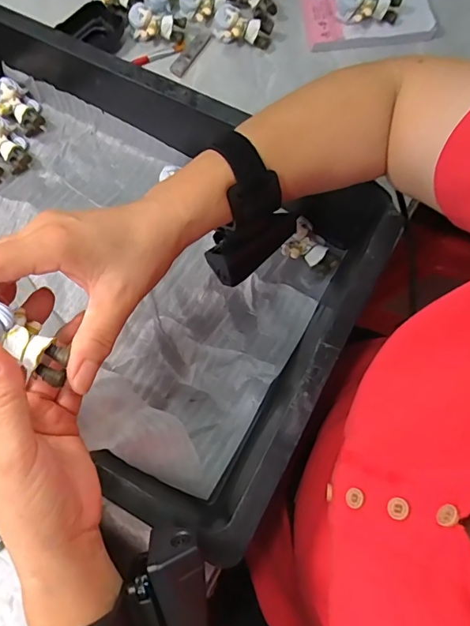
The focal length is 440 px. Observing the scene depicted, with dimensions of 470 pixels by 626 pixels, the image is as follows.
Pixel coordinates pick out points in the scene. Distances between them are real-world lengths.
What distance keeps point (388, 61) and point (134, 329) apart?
0.278 m

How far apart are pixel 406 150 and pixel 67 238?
0.760 ft

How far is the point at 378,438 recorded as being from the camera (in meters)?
0.269

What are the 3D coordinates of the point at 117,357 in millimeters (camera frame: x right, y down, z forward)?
(-106, 41, 380)

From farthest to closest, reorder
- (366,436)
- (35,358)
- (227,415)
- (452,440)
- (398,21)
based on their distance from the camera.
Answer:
(398,21) → (227,415) → (366,436) → (452,440) → (35,358)

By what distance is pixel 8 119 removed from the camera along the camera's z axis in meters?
0.435

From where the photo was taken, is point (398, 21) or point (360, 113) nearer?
point (360, 113)

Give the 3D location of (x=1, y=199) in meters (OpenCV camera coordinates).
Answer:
(-0.234, -0.113, 0.416)

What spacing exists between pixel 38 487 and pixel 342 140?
0.276 m

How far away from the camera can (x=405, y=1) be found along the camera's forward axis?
1.505ft

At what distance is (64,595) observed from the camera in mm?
193

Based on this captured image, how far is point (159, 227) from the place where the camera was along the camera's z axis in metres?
0.259

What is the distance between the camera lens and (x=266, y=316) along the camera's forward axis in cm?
41.0

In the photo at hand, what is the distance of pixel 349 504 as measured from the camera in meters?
0.267

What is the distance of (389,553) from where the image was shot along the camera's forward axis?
0.239 metres

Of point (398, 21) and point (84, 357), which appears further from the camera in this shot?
point (398, 21)

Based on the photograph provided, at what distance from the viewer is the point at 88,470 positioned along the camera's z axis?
0.776 feet

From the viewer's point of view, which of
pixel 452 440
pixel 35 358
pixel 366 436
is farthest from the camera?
pixel 366 436

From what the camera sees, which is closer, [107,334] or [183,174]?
[107,334]

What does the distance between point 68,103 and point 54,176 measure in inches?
2.93

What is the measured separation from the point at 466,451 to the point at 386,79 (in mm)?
237

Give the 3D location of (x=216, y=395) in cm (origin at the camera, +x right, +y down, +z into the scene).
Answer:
(-1.8, 7.2, 38.3)

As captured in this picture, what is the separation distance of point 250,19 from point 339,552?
0.507 meters
